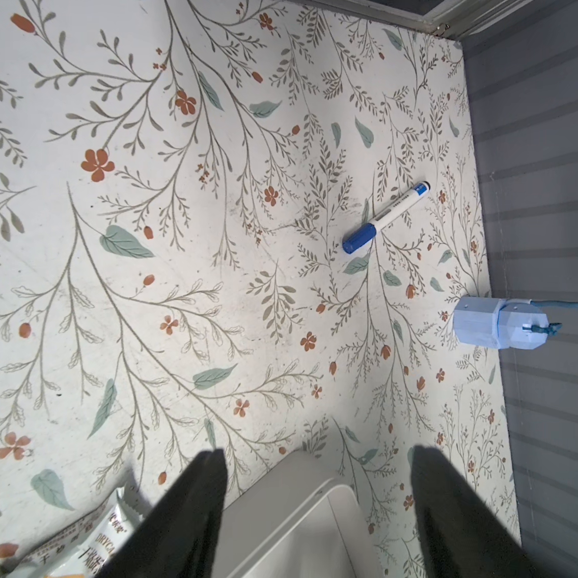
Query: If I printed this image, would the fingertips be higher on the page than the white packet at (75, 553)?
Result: Yes.
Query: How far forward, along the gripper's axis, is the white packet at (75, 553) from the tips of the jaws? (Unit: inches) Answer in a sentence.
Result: The gripper's remaining advance to be level with the white packet at (75, 553) is 2 inches.
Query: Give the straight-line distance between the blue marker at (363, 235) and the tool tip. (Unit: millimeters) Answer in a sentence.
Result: The Euclidean distance from the gripper fingertips to the blue marker at (363, 235) is 264 millimeters.
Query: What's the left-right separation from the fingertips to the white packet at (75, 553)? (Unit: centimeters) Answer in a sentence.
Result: The lateral move that lines the hand up with the white packet at (75, 553) is 14 centimeters to the left.
